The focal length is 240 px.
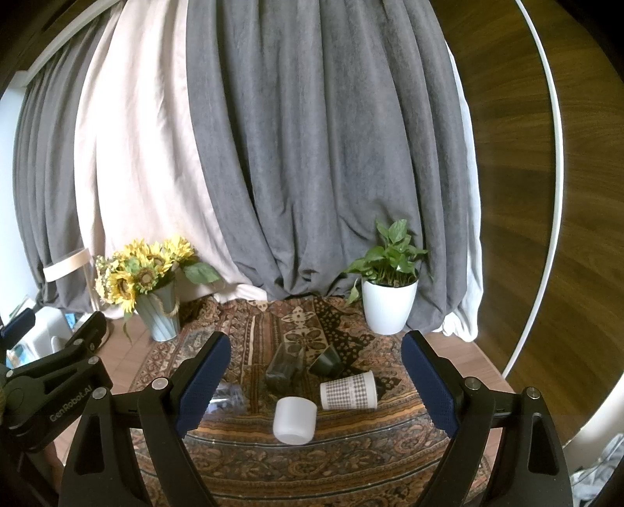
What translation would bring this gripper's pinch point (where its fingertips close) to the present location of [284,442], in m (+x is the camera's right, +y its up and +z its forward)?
(-0.053, -0.255, 0.190)

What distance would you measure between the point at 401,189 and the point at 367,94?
236mm

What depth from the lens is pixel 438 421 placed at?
66mm

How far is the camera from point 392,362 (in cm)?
48.9

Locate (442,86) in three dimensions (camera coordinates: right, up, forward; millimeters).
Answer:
(279, 395, 357)

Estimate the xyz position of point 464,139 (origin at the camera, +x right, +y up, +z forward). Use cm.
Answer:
(34.5, 29.7, 41.8)

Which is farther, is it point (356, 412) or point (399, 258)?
point (399, 258)

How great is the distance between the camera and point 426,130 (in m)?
0.398

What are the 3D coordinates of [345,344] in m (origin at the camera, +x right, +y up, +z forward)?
(0.075, -0.189, 0.566)

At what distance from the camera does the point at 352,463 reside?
0.278 metres

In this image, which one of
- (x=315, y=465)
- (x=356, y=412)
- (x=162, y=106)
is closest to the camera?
(x=315, y=465)

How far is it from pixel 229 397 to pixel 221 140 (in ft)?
1.777

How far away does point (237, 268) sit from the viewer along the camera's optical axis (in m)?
0.722

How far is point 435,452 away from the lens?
26.9 cm

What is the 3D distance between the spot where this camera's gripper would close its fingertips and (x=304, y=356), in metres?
0.429

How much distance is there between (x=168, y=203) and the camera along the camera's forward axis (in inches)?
21.45

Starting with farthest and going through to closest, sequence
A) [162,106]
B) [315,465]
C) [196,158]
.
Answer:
[196,158] > [162,106] > [315,465]

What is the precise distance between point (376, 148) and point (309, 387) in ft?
1.749

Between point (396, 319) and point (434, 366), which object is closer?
point (434, 366)

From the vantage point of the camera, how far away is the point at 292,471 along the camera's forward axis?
268 mm

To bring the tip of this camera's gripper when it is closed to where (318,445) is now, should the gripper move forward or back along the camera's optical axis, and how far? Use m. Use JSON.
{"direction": "forward", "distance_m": 0.185}

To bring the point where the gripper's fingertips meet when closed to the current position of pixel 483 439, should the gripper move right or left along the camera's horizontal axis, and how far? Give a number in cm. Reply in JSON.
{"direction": "right", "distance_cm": 4.7}

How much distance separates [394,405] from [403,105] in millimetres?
637

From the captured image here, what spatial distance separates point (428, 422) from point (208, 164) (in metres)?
0.766

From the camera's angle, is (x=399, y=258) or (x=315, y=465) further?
(x=399, y=258)

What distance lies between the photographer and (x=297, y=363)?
1.458ft

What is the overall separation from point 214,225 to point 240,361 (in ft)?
1.294
